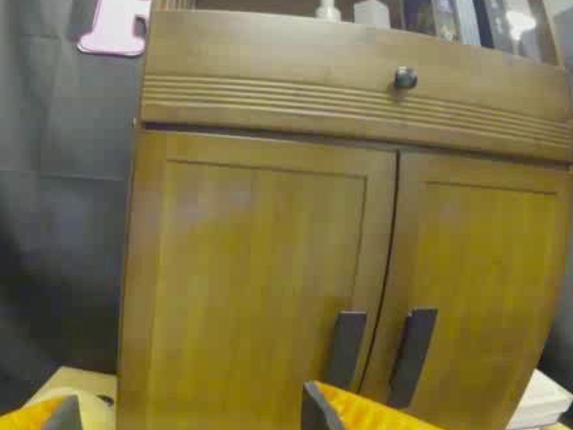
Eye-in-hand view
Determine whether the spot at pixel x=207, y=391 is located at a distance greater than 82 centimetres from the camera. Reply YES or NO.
NO
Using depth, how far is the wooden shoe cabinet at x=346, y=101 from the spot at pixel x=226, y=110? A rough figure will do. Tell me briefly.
Roughly 14 centimetres.
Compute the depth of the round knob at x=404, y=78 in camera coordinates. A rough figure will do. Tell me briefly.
It's about 45 centimetres away.
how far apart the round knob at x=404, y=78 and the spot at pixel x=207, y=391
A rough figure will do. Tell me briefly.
Straight line: 47 centimetres.
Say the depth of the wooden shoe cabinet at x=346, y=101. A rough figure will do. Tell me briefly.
46 centimetres, roughly.
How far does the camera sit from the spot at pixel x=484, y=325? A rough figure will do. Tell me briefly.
Depth: 50 centimetres.
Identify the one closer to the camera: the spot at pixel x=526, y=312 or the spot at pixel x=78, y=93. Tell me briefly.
The spot at pixel x=526, y=312 is in front.
